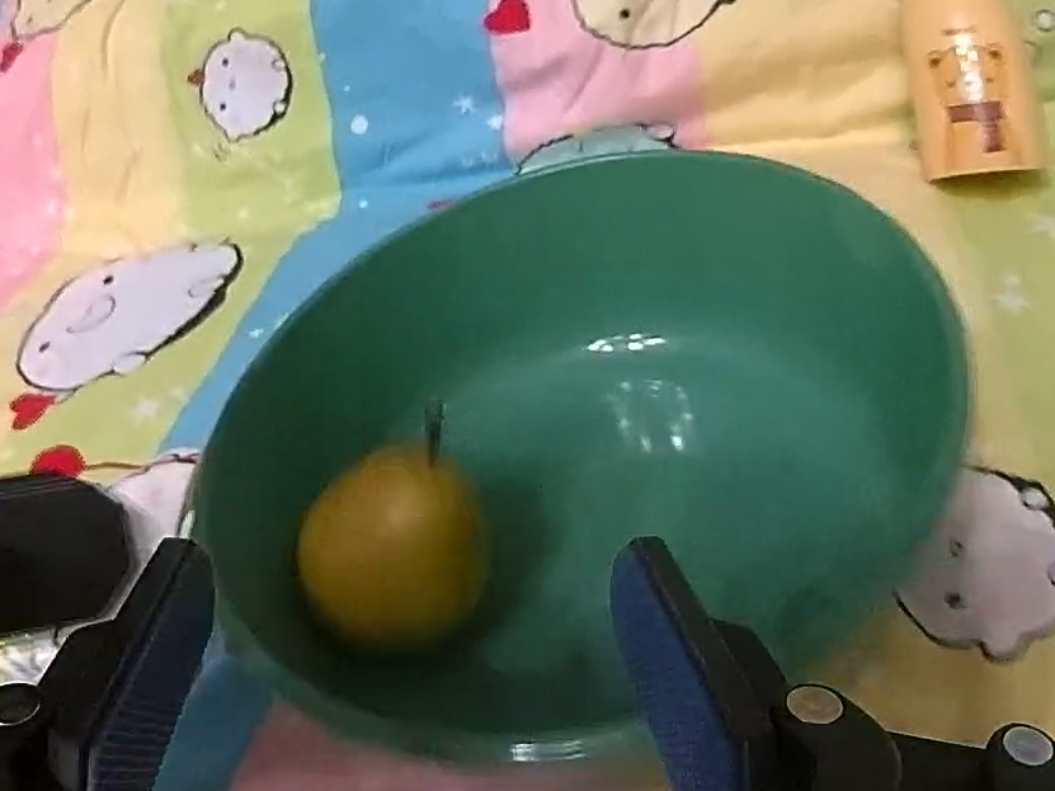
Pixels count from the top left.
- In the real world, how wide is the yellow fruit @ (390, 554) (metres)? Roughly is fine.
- I'd put it at 0.05 m.
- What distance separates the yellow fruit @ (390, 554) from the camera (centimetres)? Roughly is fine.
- Somewhere near 21 cm.
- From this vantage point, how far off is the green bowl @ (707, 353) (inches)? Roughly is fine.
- I'd estimate 11 in.
